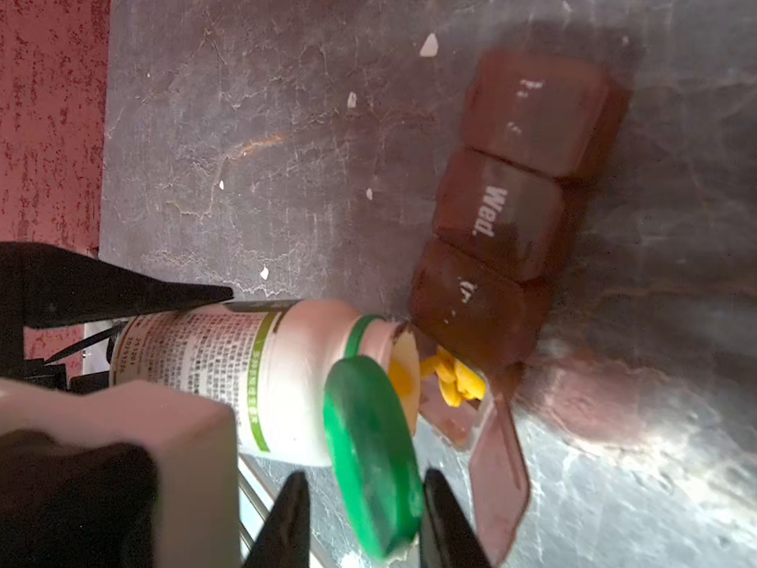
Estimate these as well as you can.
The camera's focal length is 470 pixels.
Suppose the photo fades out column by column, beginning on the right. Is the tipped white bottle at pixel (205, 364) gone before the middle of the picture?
no
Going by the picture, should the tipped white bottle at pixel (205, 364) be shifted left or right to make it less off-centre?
right
